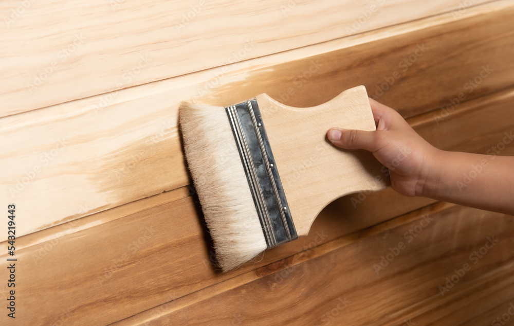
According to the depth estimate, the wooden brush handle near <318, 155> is 0.44 m from the camera.
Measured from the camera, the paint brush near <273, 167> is 0.43 m away.
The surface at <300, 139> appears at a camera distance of 0.43 m.
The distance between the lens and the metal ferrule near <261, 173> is 0.43 m.
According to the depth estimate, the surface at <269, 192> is 0.43 m from the camera.
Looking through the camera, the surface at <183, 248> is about 0.45 m away.
